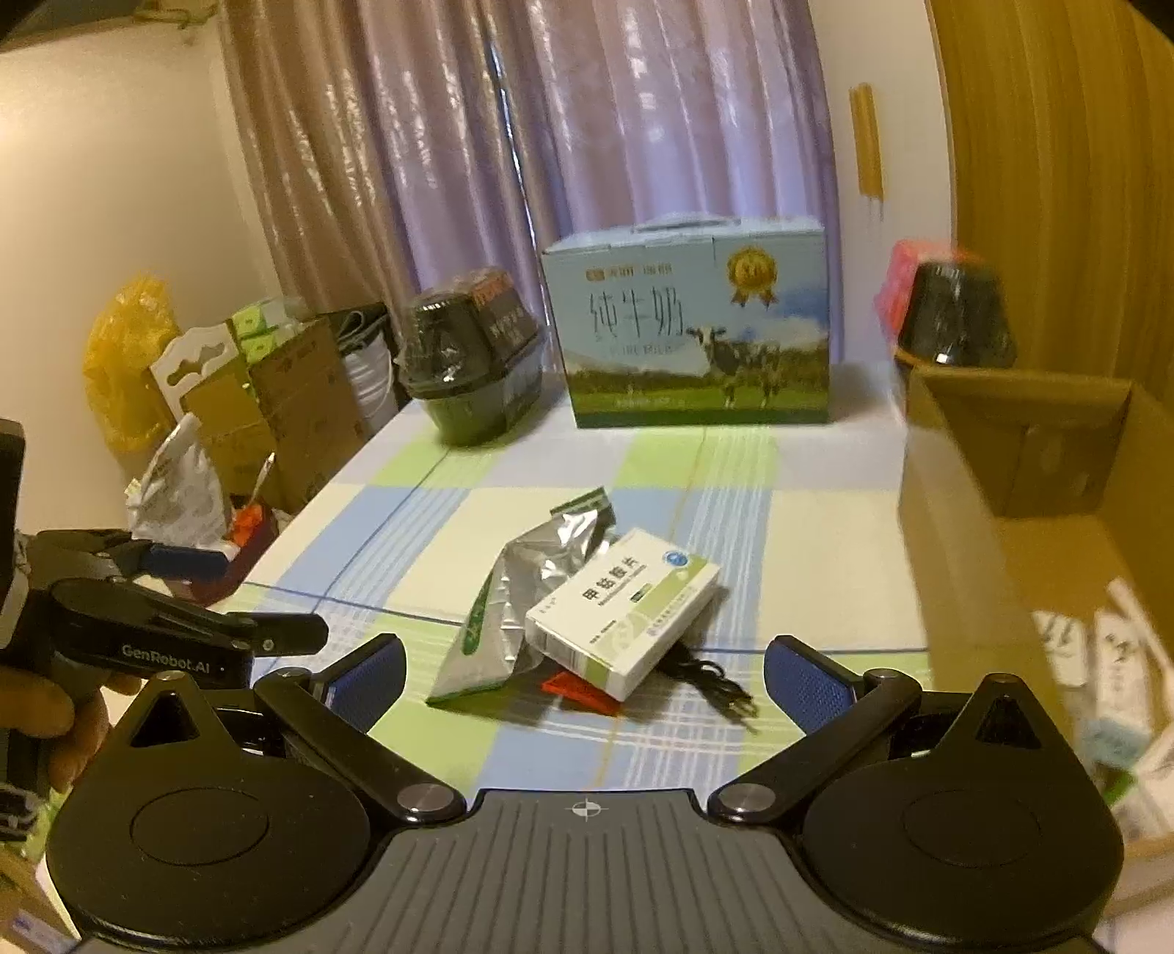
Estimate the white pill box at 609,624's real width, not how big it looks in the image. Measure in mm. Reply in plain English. The width of the white pill box at 609,624 is 76 mm.
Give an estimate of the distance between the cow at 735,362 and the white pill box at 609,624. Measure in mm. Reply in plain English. Between the cow at 735,362 and the white pill box at 609,624, the distance is 323 mm.
